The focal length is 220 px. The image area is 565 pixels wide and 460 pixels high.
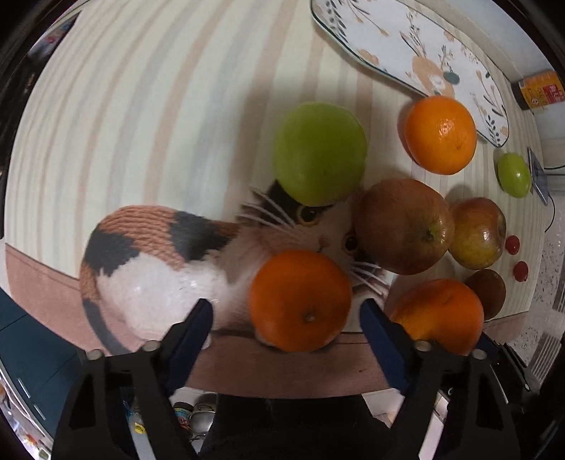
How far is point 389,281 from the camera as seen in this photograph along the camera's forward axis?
16.4 centimetres

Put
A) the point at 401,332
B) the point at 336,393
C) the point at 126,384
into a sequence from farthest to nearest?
the point at 336,393
the point at 401,332
the point at 126,384

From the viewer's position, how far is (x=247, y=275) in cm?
15.1

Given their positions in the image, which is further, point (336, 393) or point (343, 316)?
point (336, 393)

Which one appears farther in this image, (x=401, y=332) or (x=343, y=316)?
(x=343, y=316)

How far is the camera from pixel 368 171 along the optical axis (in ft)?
0.509

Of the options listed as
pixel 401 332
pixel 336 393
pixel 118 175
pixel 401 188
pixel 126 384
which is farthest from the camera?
pixel 336 393

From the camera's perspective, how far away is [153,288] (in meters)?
0.144

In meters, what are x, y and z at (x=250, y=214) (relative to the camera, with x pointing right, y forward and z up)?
(-0.022, 0.148, 0.011)

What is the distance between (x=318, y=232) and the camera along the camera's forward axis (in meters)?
0.154

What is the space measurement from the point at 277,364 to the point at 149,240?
0.142 m

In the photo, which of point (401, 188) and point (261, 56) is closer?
point (401, 188)

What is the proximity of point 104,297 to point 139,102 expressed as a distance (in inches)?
6.64

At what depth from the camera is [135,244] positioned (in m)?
0.140

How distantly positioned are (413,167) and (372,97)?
0.228 feet

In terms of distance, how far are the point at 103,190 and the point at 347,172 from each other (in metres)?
0.181

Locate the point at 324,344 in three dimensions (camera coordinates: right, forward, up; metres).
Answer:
(0.025, 0.119, -0.069)

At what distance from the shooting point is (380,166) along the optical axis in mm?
156

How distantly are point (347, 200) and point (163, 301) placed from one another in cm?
15.9

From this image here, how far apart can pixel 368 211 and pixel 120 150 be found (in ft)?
0.621

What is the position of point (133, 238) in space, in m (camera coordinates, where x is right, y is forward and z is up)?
(-0.114, 0.140, -0.005)

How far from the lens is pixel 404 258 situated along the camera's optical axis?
4.30 inches

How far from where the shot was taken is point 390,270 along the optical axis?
12.6 cm
